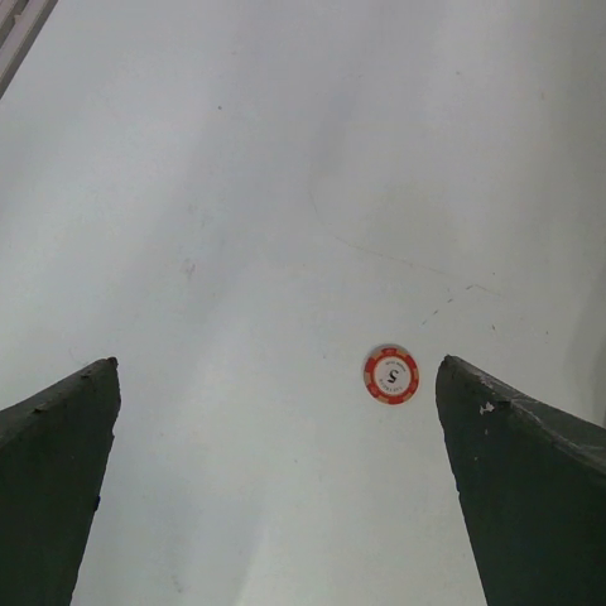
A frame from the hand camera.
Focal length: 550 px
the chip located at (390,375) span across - 4.0 cm
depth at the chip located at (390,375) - 38.3 cm
